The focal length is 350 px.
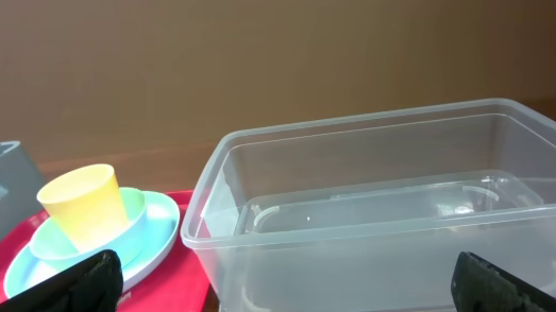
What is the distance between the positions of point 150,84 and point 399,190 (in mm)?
449

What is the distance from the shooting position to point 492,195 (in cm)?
36.3

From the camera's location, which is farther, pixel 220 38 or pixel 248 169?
pixel 220 38

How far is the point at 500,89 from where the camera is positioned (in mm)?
568

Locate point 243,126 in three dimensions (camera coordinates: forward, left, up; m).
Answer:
(0.634, 0.062, 0.054)

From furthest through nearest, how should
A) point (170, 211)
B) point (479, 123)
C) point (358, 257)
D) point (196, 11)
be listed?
point (196, 11), point (170, 211), point (479, 123), point (358, 257)

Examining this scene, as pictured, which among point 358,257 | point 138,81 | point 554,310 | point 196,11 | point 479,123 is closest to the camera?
point 554,310

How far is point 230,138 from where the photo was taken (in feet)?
1.246

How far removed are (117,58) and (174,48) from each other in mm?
103

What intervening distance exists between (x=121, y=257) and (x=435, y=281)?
0.288 meters

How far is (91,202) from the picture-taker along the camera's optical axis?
35.1 centimetres

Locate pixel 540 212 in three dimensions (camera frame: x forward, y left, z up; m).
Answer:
(0.206, -0.160, -0.035)

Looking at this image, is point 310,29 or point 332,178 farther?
point 310,29

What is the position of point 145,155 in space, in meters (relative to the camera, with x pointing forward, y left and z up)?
(0.644, 0.245, 0.002)

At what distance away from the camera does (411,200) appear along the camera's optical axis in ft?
1.265

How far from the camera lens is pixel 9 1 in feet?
1.808

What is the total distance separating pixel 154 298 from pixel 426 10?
0.534 m

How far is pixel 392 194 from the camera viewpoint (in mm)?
400

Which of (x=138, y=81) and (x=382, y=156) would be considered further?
(x=138, y=81)

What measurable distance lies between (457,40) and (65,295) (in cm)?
60.9

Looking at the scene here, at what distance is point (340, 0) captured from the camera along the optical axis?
0.519 metres

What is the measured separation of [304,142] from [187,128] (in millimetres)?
325

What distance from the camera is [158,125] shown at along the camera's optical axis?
0.642 metres
